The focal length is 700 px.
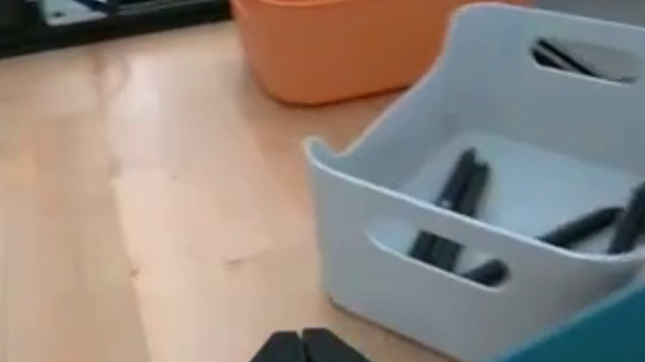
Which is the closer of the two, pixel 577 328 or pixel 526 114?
pixel 577 328

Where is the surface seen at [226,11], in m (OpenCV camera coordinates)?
(-0.086, -0.146, 0.610)

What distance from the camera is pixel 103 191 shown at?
404 millimetres

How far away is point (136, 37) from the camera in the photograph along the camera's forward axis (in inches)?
22.98

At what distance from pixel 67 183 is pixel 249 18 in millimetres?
163

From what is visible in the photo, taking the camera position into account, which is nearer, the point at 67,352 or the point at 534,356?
the point at 534,356

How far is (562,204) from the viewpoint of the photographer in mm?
390

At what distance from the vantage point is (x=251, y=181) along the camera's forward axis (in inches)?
16.28

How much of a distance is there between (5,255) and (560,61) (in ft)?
1.10

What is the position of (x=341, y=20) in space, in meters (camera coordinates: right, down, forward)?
(0.010, -0.099, 0.445)

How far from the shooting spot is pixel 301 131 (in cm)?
45.9

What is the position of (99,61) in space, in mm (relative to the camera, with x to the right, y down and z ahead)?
(-180, -97, 549)

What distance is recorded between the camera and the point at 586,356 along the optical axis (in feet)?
0.74

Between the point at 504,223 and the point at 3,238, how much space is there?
0.892 feet

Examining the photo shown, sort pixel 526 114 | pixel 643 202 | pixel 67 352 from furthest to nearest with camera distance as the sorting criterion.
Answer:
pixel 526 114
pixel 643 202
pixel 67 352

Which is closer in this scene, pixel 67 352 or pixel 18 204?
pixel 67 352

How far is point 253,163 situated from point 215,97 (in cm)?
9.2

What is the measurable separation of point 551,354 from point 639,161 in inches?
8.61

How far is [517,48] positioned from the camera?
41.8cm

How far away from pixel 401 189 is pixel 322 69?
11.2 centimetres

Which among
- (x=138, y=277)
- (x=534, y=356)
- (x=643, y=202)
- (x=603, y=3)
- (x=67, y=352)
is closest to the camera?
(x=534, y=356)

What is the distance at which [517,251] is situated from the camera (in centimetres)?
25.0

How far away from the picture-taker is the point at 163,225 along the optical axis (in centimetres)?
37.8
